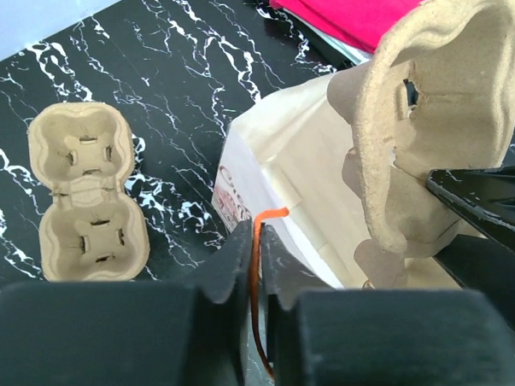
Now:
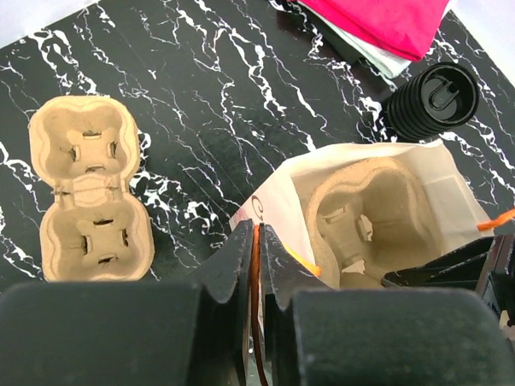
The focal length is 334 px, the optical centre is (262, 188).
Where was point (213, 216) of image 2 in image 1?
[207, 215]
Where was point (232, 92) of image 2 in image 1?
[223, 97]
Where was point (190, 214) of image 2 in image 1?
[184, 214]
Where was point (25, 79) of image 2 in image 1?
[24, 89]
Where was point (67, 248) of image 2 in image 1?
[66, 248]
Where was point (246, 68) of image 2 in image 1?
[235, 74]
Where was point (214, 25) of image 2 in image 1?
[204, 33]
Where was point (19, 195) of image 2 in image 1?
[19, 199]
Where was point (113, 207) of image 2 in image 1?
[109, 207]
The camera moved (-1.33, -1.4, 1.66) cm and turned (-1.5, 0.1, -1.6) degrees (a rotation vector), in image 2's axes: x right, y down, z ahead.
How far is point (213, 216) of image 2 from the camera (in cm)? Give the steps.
Same point in image 1: (207, 215)
Lens distortion: small
Without the rotation = (207, 215) rotated by (1.5, -0.1, 1.6) degrees = (206, 205)
Shift in y = 205 - 216 = -11 px
Pixels from centre = 205 - 188 = 17 px
Depth = (focal length × move down - pixels from centre × move ahead) / shift = (334 × (-1.4) - 17 × 1.66) / (-11) = (-467.6 - 28.22) / (-11) = -495.82 / (-11) = 45.1 cm
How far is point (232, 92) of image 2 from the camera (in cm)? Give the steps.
Same point in image 1: (223, 97)
Lens distortion: small
Without the rotation = (223, 97) rotated by (1.5, -0.1, 1.6) degrees = (225, 86)
Shift in x = 225 - 232 = -7 px, too small to triangulate
Depth by eye ≈ 47.9 cm
